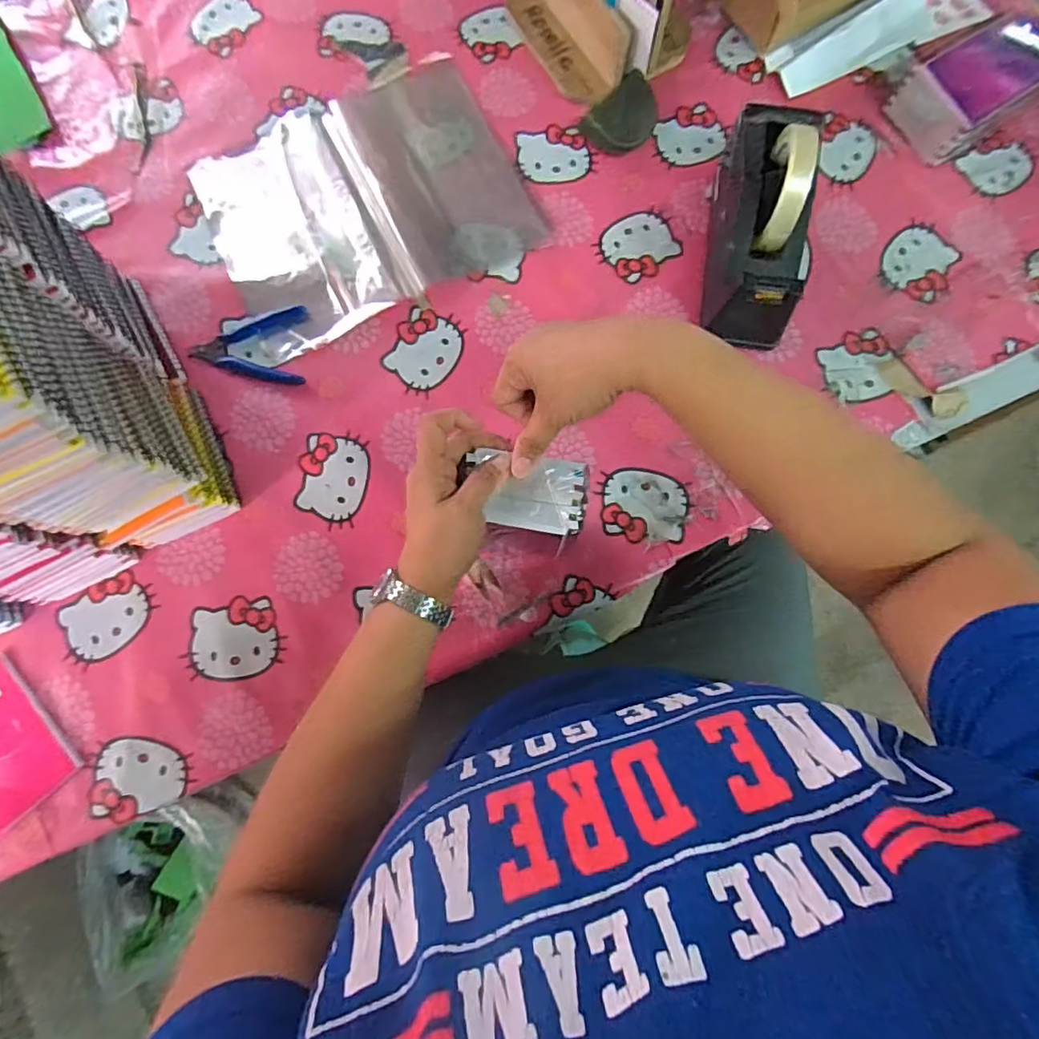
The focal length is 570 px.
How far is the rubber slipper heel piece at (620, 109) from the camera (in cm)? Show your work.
Opposite edges: (588, 142), (649, 82)
Physical span across the view ~ 9.2 cm
Apparent span = sqrt((649 - 588)**2 + (142 - 82)**2) = 86 px
Depth = focal length * physical span / apparent span = 570 * 9.2 / 86 = 61.0 cm
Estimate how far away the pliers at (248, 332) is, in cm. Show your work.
Opposite edges: (190, 355), (307, 312)
Physical span across the view ~ 12.7 cm
Apparent span = sqrt((307 - 190)**2 + (355 - 312)**2) = 125 px
Depth = focal length * physical span / apparent span = 570 * 12.7 / 125 = 57.9 cm
